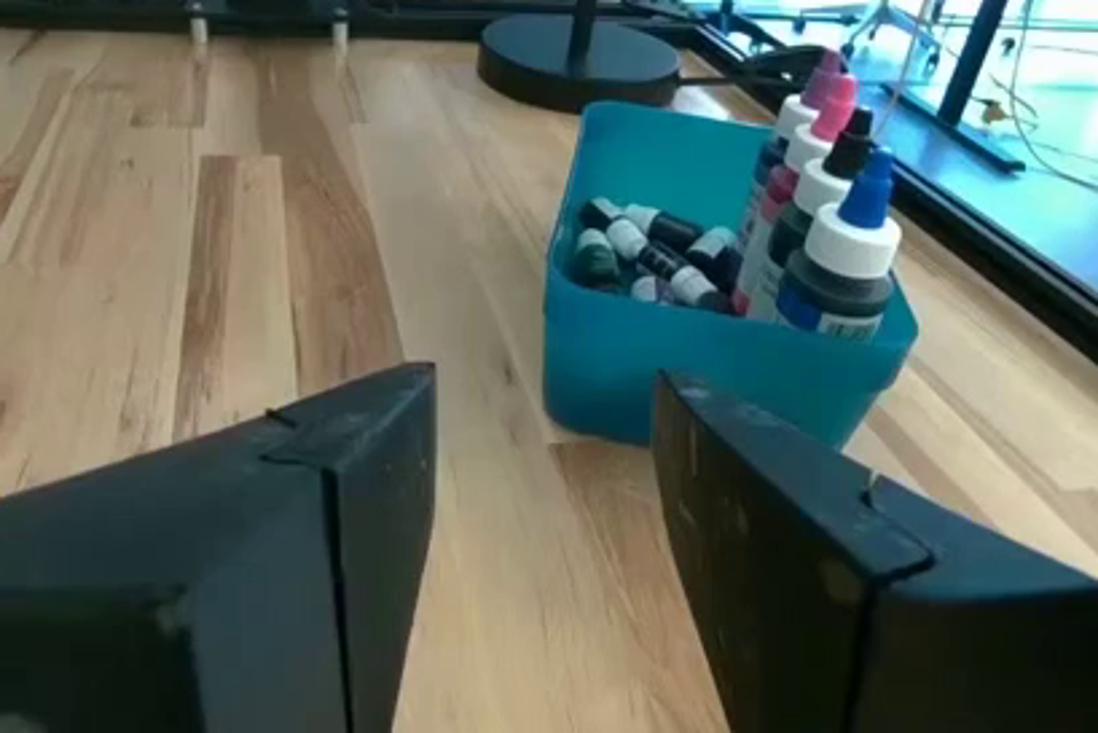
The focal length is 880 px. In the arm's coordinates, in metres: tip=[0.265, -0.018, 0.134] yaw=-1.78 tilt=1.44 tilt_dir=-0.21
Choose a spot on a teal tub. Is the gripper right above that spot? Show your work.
Teal tub: at (667, 159)
Going straight down, the gripper lands: below the image
Offset right in the image ≈ 0.094 m
Offset up in the image ≈ 0.332 m
Image right, in the arm's axes = (cos(yaw), sin(yaw)) = (cos(-1.78), sin(-1.78)) = (-0.208, -0.978)
Image up, in the arm's axes = (-sin(yaw), cos(yaw)) = (0.978, -0.208)
Move = offset right × image right + offset up × image up = 0.094 × (-0.208, -0.978) + 0.332 × (0.978, -0.208) = (0.305, -0.161) m
New position = tip + move = (0.265, -0.018) + (0.305, -0.161) = (0.570, -0.179) m
Distance to move = √(0.305² + (-0.161)²) = 0.345 m
Lined up (within 0.02 m)? 0.345 ≥ 0.02, so no
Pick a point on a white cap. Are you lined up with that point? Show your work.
White cap: at (846, 248)
Going straight down, the gripper lands: below the image
Offset right in the image ≈ 0.111 m
Offset up in the image ≈ 0.159 m
Image right, in the arm's axes = (cos(yaw), sin(yaw)) = (cos(-1.78), sin(-1.78)) = (-0.208, -0.978)
Image up, in the arm's axes = (-sin(yaw), cos(yaw)) = (0.978, -0.208)
Move = offset right × image right + offset up × image up = 0.111 × (-0.208, -0.978) + 0.159 × (0.978, -0.208) = (0.132, -0.142) m
New position = tip + move = (0.265, -0.018) + (0.132, -0.142) = (0.397, -0.160) m
Distance to move = √(0.132² + (-0.142)²) = 0.194 m
Lined up (within 0.02 m)? 0.194 ≥ 0.02, so no
